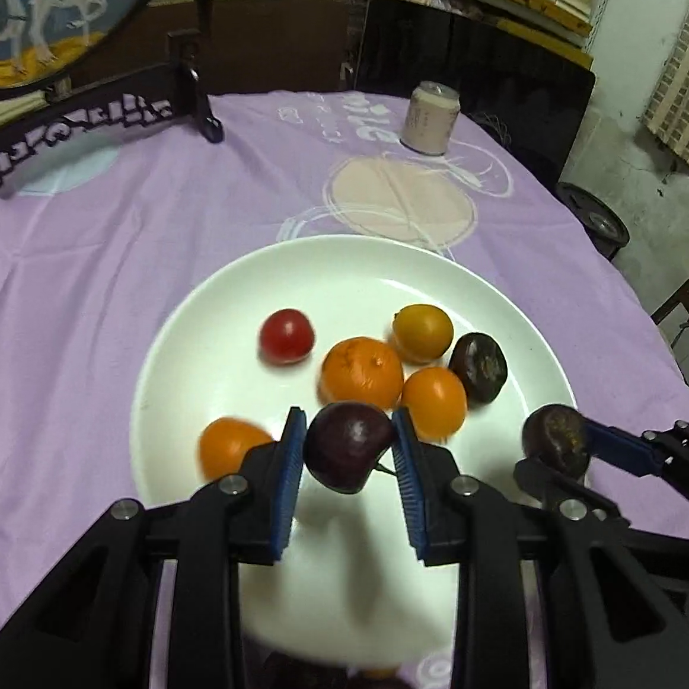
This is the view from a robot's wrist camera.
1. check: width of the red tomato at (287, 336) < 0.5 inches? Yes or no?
no
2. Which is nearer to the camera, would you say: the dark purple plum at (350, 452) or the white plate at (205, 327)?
dark purple plum
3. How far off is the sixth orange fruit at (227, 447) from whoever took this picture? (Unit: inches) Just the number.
5.7
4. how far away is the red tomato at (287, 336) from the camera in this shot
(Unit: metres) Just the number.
0.198
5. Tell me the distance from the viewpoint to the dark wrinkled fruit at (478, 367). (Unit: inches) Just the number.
8.1
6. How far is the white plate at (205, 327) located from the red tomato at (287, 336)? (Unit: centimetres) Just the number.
5.0
